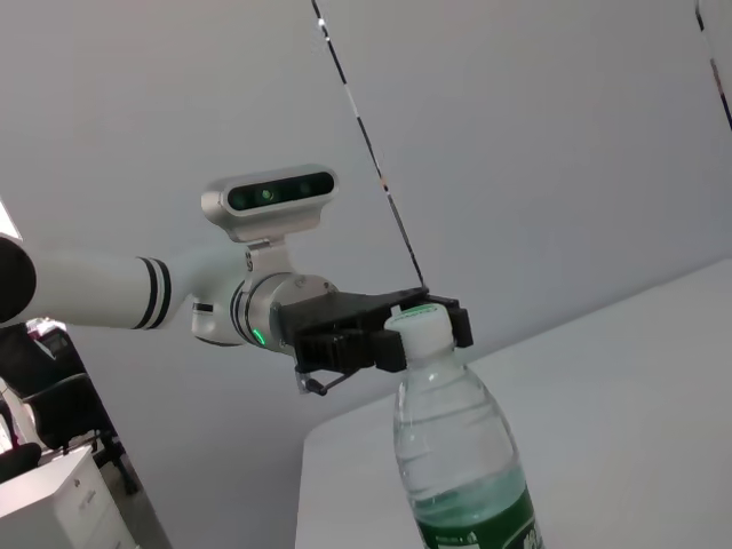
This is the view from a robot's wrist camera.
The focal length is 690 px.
range to the spot at pixel [629, 317]:
789 mm
more distant: the spot at pixel [658, 360] or the spot at pixel [418, 181]:
the spot at pixel [418, 181]
camera range to the spot at pixel [156, 84]:
773 mm
spatial distance the spot at pixel [658, 360] to the spot at pixel [418, 181]:
328 mm
the spot at pixel [574, 77] range from camera:
806 mm
camera-to-spot at pixel [140, 95] distance:
774 mm
distance camera to the spot at pixel [523, 386]:
716 mm
